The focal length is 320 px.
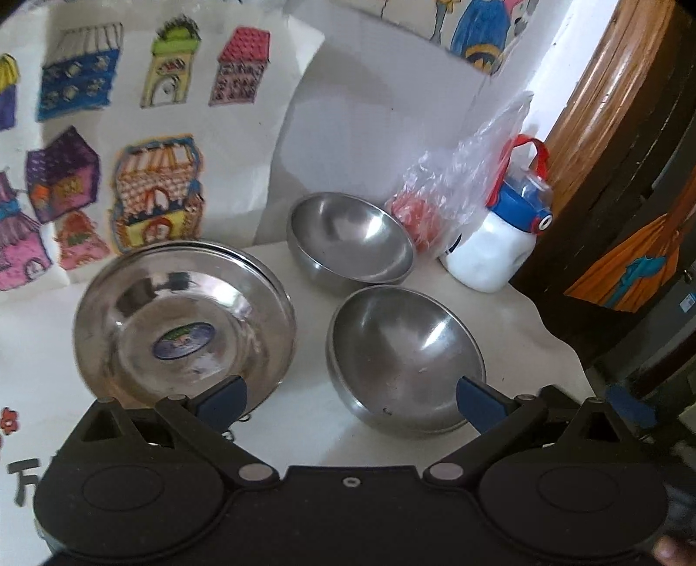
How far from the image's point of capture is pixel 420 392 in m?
0.24

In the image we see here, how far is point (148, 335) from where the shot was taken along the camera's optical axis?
0.680ft

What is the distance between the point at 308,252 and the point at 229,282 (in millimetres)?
79

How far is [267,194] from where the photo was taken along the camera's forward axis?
28.1 centimetres

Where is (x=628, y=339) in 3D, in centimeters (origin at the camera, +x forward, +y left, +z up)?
(108.9, -128.6, -18.2)

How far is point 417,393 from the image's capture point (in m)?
0.24

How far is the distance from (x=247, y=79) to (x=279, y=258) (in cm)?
17.7

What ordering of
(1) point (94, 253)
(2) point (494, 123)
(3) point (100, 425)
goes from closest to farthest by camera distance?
1. (3) point (100, 425)
2. (1) point (94, 253)
3. (2) point (494, 123)

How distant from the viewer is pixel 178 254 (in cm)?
24.1

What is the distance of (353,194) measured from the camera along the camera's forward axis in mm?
355

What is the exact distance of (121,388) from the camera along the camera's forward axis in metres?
0.17

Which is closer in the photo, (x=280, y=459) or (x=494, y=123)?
(x=280, y=459)

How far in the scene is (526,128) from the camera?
378 mm

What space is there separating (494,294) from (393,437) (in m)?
0.26

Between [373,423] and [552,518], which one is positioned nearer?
[552,518]

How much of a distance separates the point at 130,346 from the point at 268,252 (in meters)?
0.17

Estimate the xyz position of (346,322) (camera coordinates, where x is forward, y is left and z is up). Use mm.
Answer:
(238, 4, -17)

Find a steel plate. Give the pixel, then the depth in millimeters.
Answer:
(182,327), 224 millimeters
